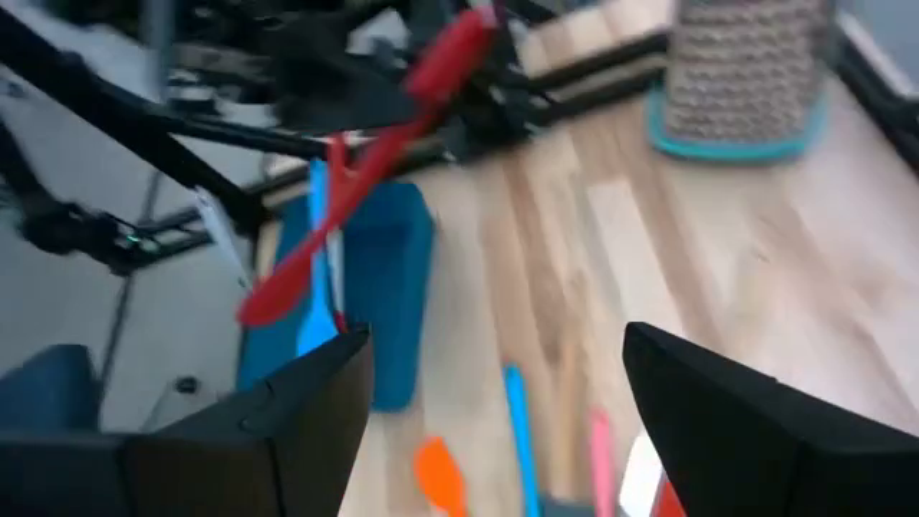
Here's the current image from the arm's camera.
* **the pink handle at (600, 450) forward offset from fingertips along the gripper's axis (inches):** 8.7
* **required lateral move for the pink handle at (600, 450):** right
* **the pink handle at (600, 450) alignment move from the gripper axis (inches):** 4.4 right; 9.4 down
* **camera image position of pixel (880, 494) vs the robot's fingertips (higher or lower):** lower
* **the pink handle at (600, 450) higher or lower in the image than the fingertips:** lower
